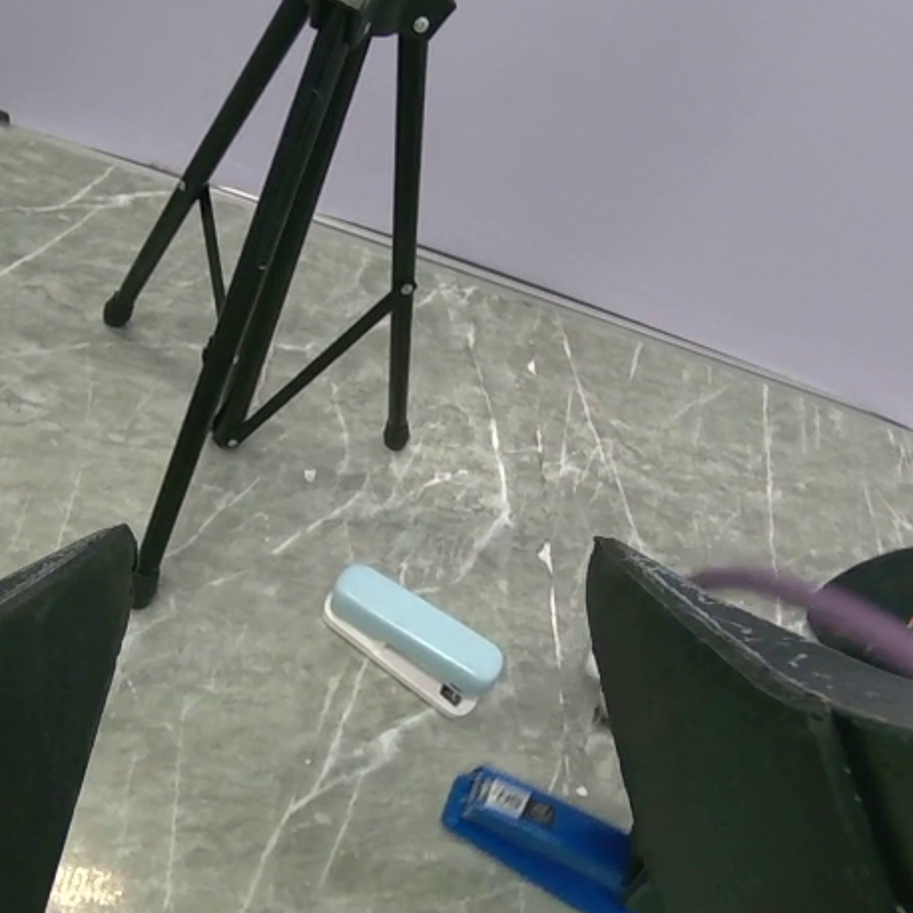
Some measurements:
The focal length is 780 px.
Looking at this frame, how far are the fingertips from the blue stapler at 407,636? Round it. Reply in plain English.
Right now, the blue stapler at 407,636 is 11 inches from the gripper tips.

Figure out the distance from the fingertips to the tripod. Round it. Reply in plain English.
From the end effector fingertips to the tripod it is 9 inches.

